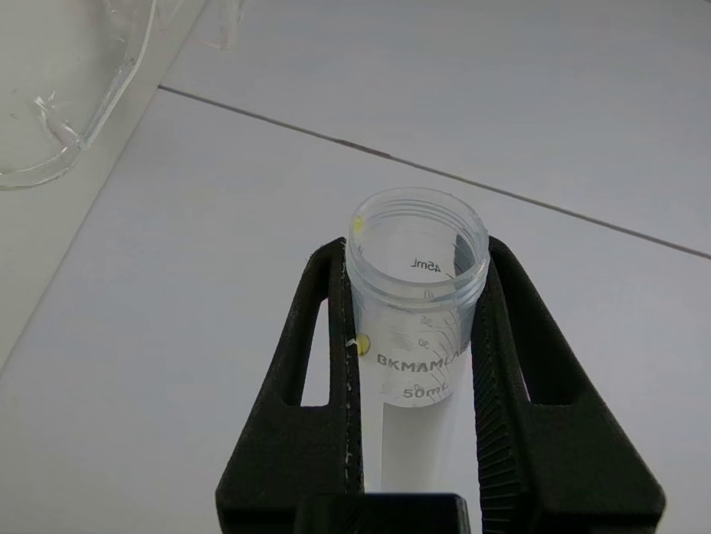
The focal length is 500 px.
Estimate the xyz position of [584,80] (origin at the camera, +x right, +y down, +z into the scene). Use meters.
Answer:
(0.226, -0.184, 0.486)

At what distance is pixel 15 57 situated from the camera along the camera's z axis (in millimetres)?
233

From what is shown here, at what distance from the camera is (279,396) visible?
116mm

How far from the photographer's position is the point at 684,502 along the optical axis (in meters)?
0.33

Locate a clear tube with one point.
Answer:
(414, 297)

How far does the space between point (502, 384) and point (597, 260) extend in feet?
1.09

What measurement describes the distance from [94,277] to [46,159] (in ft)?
0.27

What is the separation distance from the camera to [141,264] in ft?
1.10

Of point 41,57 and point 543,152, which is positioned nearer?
point 41,57

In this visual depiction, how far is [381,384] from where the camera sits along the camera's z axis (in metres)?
0.16

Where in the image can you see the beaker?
(5,83)

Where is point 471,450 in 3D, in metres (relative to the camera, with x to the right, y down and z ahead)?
(0.076, 0.120, 0.321)

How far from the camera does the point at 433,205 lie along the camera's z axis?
16.3 cm

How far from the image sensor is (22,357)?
0.980 feet

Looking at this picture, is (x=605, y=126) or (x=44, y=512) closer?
(x=44, y=512)

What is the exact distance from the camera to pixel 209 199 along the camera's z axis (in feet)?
1.20

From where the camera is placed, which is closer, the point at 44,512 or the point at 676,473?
the point at 44,512

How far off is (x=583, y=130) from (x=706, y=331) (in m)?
0.20
